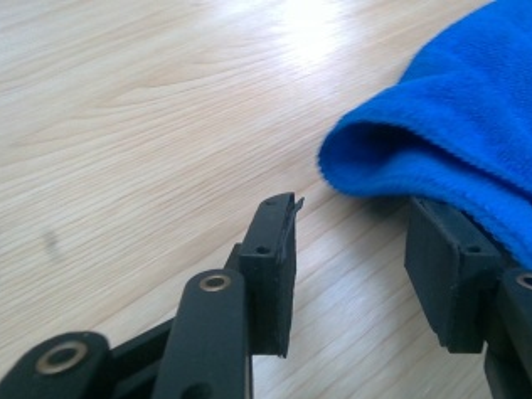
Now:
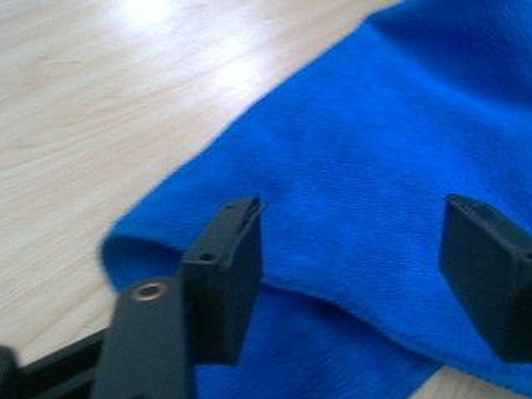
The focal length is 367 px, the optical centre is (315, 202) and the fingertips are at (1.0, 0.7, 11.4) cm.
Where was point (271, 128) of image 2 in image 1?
[466, 57]
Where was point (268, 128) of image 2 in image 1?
[462, 56]
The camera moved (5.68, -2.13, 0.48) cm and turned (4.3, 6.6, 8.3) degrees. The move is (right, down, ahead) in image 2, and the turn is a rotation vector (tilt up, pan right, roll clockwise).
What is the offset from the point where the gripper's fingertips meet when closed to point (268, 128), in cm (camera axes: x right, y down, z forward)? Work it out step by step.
Same point in image 1: (462, 56)
Lens distortion: small
Without the rotation = (462, 56) rotated by (-4.3, -6.6, -8.3) degrees = (393, 76)
Disparity in x = 393 − 268 = 125 px
Pixels from centre = 393 − 315 = 78 px
Depth = (focal length × move right − pixels from centre × move ahead) ÷ disparity = (367 × 5.68 − 78 × 0.48) ÷ 125 = (2084.56 − 37.44) ÷ 125 = 2047.12 ÷ 125 = 16.4 cm
Right of the camera = (x − centre x) × depth ÷ focal length = (268 − 315) × 16.4 ÷ 367 = -2.1 cm
Down from the camera = (y − centre y) × depth ÷ focal length = (128 − 202) × 16.4 ÷ 367 = -3.3 cm
Offset = (right, down, depth) − fingertips = (-2.1, -3.3, 16.4) − (1.0, 0.7, 11.4) = (-3.1, -4.0, 5.0) cm
Would the fingertips close on that exact spot? no
